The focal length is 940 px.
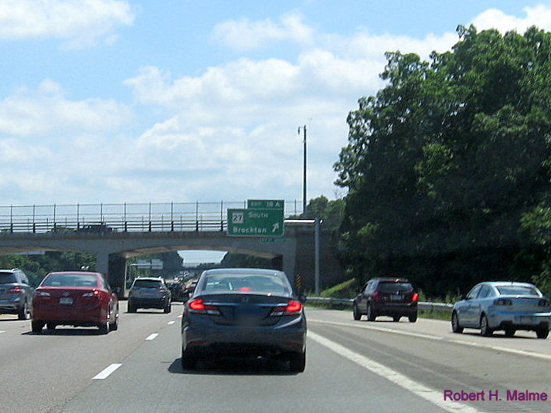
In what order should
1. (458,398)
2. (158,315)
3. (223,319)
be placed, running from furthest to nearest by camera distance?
1. (158,315)
2. (223,319)
3. (458,398)

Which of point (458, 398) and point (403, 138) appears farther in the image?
point (403, 138)

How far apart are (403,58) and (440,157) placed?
10253 millimetres

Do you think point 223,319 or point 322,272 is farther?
point 322,272

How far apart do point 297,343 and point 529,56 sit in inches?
1637

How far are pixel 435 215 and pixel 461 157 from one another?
14.6 ft

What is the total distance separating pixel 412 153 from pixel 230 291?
4479 cm

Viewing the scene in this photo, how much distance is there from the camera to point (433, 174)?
5249 centimetres

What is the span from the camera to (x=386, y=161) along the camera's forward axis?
58635 mm

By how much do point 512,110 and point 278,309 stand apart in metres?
36.8

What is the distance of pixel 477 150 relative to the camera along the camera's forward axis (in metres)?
49.5

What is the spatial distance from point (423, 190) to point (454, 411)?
4596cm

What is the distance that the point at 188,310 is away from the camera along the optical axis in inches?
537

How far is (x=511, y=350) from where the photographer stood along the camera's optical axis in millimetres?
18277

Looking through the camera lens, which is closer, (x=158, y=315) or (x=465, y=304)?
(x=465, y=304)

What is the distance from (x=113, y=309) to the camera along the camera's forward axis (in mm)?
24769

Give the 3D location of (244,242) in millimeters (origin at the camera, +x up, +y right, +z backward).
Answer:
(-2818, -2397, -72646)

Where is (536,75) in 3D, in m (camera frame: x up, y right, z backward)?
(6.35, 12.62, -45.15)

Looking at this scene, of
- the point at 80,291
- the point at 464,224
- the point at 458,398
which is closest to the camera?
the point at 458,398

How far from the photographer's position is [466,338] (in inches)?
908

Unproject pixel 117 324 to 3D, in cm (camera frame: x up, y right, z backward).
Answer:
(-353, -471, -2801)

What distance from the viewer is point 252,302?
44.4ft

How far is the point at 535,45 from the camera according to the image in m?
53.3
